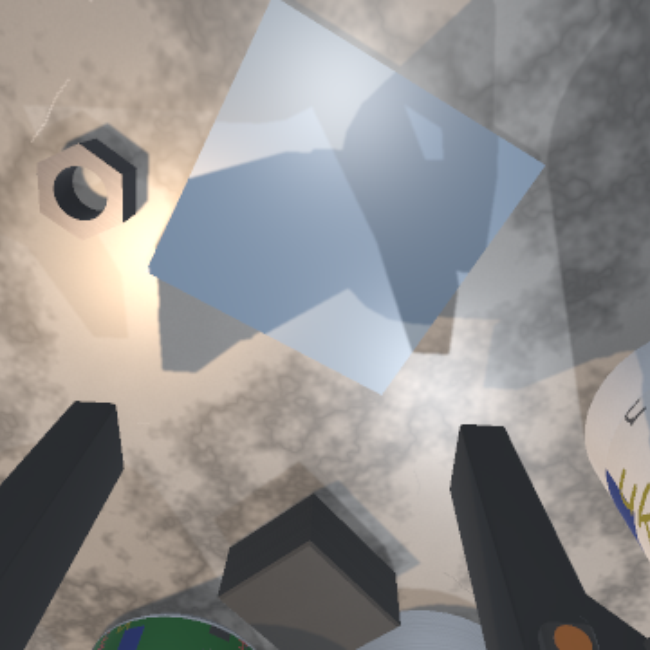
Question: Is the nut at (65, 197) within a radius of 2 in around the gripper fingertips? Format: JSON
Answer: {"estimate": false}

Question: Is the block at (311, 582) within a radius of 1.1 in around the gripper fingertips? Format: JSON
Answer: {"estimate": false}

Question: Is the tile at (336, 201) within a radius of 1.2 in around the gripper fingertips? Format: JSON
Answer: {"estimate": false}

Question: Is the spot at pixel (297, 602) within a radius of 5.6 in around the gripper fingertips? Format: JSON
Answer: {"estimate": true}

